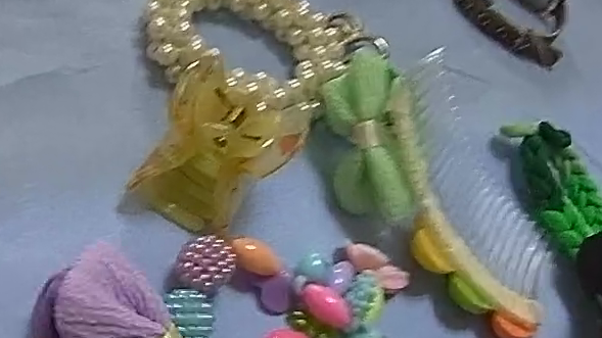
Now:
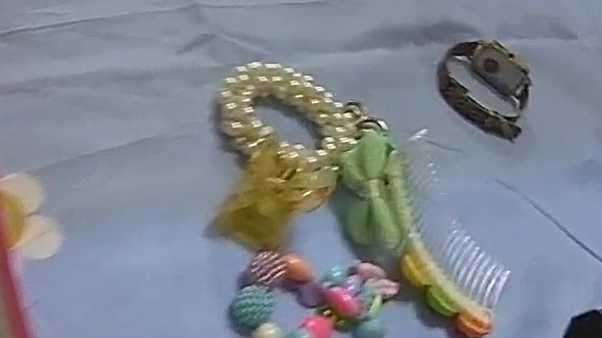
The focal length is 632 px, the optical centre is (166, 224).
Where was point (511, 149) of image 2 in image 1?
[549, 79]
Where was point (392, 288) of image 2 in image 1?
[400, 279]
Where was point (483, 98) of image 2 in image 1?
[511, 13]
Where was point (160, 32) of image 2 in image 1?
out of view
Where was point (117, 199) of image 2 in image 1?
out of view
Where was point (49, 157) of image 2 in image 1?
out of view
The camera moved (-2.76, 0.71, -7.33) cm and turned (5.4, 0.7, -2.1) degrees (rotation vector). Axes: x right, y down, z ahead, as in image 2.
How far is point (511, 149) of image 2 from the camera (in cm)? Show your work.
Match in image 1: (549, 79)
Lens distortion: too large to triangulate
Depth by eye: about 30.3 cm
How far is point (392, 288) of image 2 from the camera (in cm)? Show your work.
Match in image 1: (400, 279)
Lens distortion: too large to triangulate
Depth by eye: about 23.1 cm
